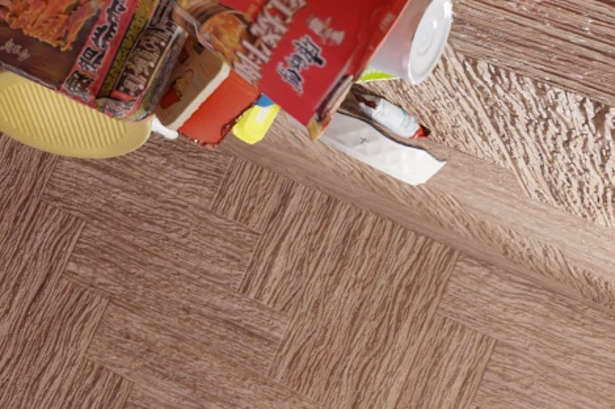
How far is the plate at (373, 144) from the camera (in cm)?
141.4
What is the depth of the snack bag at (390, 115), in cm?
130.9
